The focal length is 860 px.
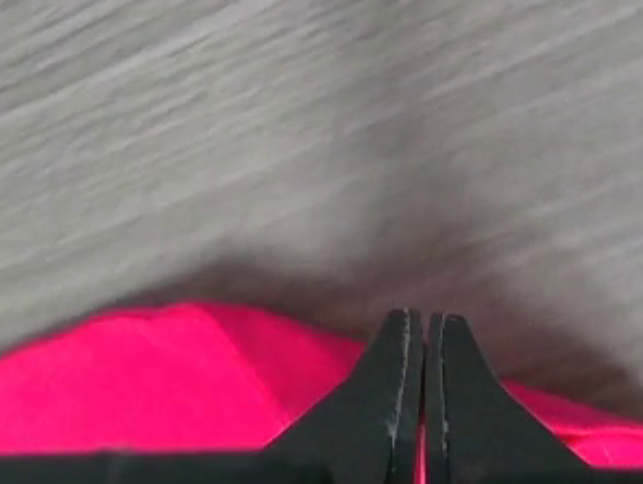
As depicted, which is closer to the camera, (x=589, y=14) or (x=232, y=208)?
(x=589, y=14)

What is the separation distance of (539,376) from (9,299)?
0.416 feet

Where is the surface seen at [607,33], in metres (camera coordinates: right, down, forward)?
(0.054, -0.040, 0.157)

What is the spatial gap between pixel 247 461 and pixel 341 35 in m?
0.143

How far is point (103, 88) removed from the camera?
187 mm

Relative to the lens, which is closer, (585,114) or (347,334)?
(585,114)

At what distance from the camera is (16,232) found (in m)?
0.207

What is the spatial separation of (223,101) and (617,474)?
0.156 meters

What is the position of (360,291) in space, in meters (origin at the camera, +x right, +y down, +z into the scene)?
(0.009, 0.011, 0.192)

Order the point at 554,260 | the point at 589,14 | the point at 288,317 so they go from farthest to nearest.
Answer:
the point at 288,317 → the point at 554,260 → the point at 589,14

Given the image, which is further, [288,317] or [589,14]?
[288,317]

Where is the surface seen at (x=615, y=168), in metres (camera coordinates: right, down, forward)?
(0.060, -0.015, 0.167)

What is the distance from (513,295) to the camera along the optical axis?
18.3cm

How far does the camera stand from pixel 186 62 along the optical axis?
180 mm

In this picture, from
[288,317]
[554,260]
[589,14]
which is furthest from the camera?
[288,317]

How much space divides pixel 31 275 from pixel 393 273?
86mm

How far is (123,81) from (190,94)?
0.015 metres

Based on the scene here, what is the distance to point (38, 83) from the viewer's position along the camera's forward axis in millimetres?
190

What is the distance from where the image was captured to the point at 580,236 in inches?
6.85

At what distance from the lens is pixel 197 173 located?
0.623ft

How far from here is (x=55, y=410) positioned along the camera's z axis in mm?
222

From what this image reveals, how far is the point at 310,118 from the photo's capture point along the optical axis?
178mm
